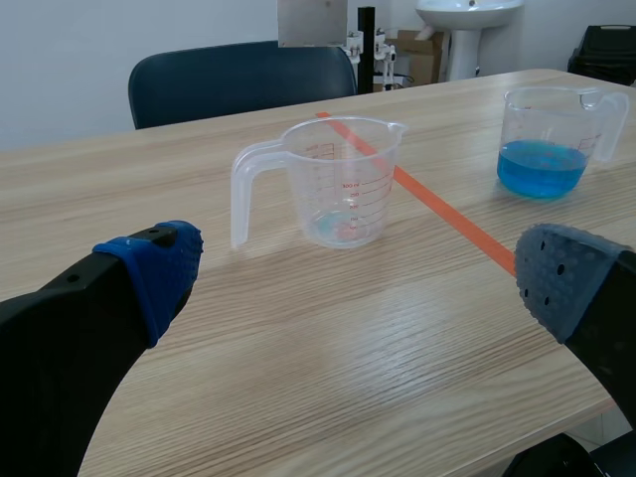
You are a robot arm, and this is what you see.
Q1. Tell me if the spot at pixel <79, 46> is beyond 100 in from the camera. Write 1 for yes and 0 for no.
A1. 0

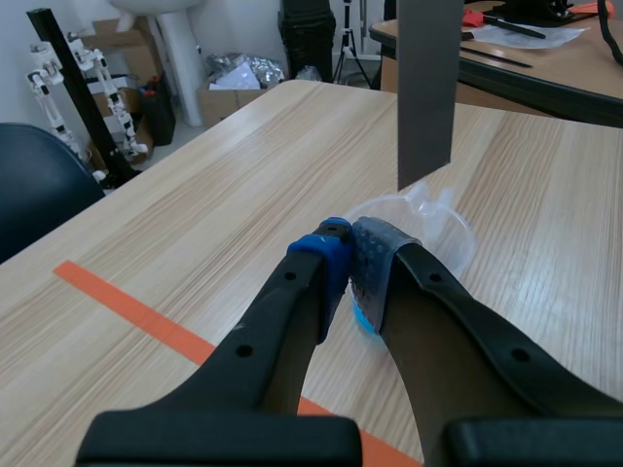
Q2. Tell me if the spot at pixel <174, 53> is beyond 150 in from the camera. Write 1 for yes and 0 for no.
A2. 0

